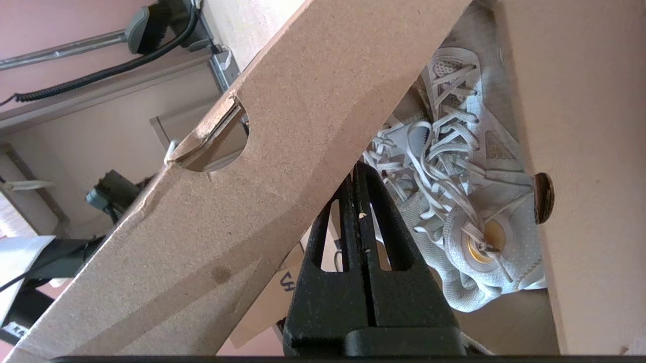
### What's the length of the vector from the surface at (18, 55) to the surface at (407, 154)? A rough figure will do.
Looks like 89 cm.

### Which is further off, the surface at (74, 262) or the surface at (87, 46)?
My answer is the surface at (87, 46).

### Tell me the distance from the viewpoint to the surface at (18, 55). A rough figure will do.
71 cm, roughly.

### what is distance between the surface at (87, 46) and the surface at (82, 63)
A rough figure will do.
Estimated: 4 cm.

